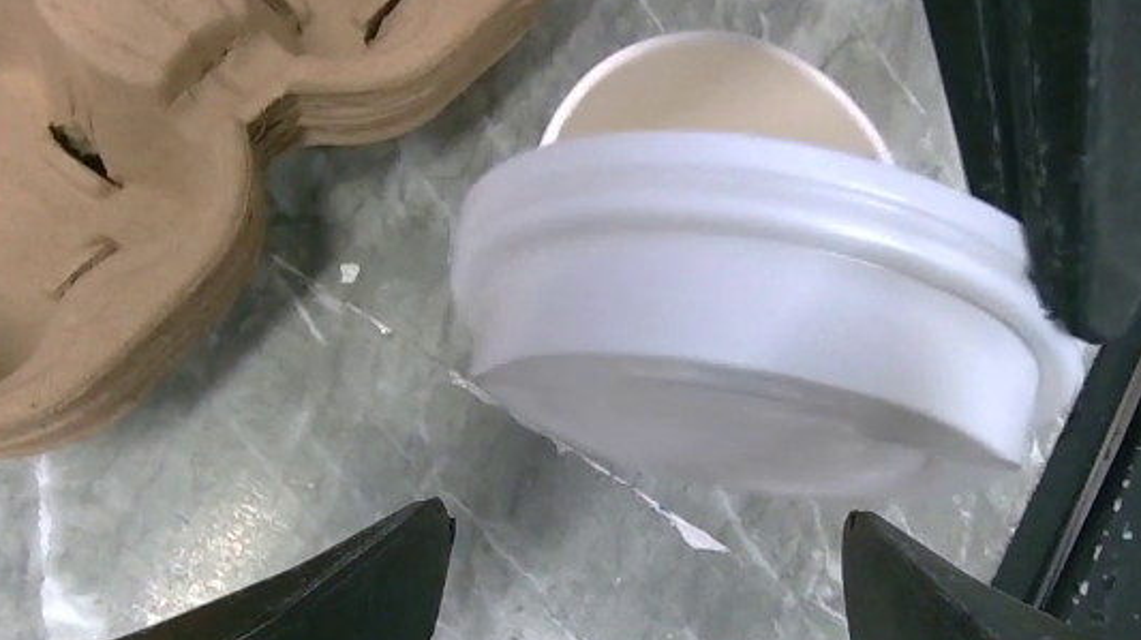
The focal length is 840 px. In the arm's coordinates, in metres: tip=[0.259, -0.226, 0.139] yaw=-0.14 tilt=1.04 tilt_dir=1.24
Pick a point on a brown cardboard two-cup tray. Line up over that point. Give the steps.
Brown cardboard two-cup tray: at (176, 48)
Spot straight below the gripper: (536, 530)
Offset right in the picture ≈ -0.094 m
Offset up in the picture ≈ 0.103 m
Picture right, in the arm's axes = (cos(yaw), sin(yaw)) = (cos(-0.14), sin(-0.14)) = (0.990, -0.140)
Picture up, in the arm's axes = (-sin(yaw), cos(yaw)) = (0.140, 0.990)
Move = offset right × picture right + offset up × picture up = -0.094 × (0.990, -0.140) + 0.103 × (0.140, 0.990) = (-0.079, 0.115) m
New position = tip + move = (0.259, -0.226) + (-0.079, 0.115) = (0.180, -0.111) m
Distance to move = √((-0.079)² + 0.115²) = 0.140 m
Lined up before moving (within 0.02 m)? 0.140 ≥ 0.02, so no
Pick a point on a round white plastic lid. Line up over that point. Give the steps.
Round white plastic lid: at (737, 311)
Spot straight below the gripper: (536, 530)
Offset right in the picture ≈ -0.009 m (measured in the arm's xy plane; from this camera angle, the point appears right of the landing spot)
Offset up in the picture ≈ 0.022 m
Picture right, in the arm's axes = (cos(yaw), sin(yaw)) = (cos(-0.14), sin(-0.14)) = (0.990, -0.140)
Picture up, in the arm's axes = (-sin(yaw), cos(yaw)) = (0.140, 0.990)
Move = offset right × picture right + offset up × picture up = -0.009 × (0.990, -0.140) + 0.022 × (0.140, 0.990) = (-0.006, 0.023) m
New position = tip + move = (0.259, -0.226) + (-0.006, 0.023) = (0.253, -0.203) m
Distance to move = √((-0.006)² + 0.023²) = 0.024 m
Lined up before moving (within 0.02 m)? 0.024 ≥ 0.02, so no
